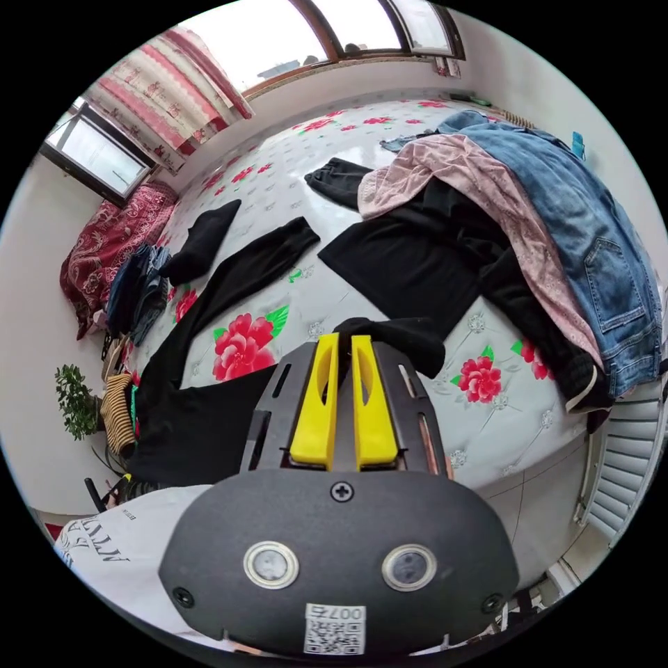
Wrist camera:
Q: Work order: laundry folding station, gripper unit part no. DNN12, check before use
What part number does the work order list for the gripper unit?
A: DNN12
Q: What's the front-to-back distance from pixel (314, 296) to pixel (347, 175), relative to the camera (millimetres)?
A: ~67 mm
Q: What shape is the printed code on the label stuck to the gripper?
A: The printed code is square.
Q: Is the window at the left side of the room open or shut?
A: Open
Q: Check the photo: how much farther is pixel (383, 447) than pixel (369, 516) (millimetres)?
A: ~23 mm
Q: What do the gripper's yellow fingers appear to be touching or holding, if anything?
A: Possibly a piece of black cloth
